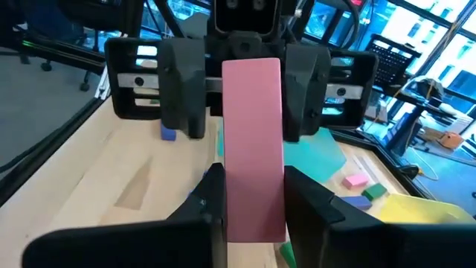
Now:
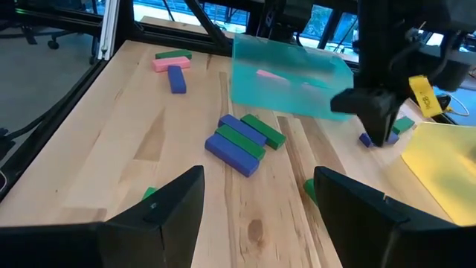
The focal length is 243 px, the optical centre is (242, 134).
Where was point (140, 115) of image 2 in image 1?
[127, 160]
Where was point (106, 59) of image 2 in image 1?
[102, 98]
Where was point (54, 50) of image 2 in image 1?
[47, 72]
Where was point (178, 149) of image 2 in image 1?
[160, 199]
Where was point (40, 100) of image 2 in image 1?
[19, 120]
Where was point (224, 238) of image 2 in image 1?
out of view
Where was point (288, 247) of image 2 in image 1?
out of view
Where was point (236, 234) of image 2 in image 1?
out of view
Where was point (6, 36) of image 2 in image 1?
out of view
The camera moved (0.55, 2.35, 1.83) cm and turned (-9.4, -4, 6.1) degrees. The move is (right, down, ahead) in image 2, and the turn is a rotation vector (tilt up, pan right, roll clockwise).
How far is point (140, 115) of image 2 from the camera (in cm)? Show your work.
Match in image 1: (127, 160)
Lens distortion: small
Without the rotation = (127, 160) rotated by (9.4, 4, -6.1) degrees = (149, 131)
Parallax in y = 131 − 115 = 16 px
Pixels from centre = 131 − 134 = -3 px
Depth = (focal length × move down − pixels from centre × move ahead) / parallax = (243 × 2.35 − (-3) × 1.83) / 16 = (571.05 − (-5.49)) / 16 = 576.54 / 16 = 36.0 cm
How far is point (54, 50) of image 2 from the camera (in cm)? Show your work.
Match in image 1: (47, 72)
Lens distortion: small
Without the rotation = (47, 72) rotated by (9.4, 4, -6.1) degrees = (58, 53)
Parallax in x = 58 − 54 = 4 px, too small to triangulate
Estimated depth ≈ 201.0 cm
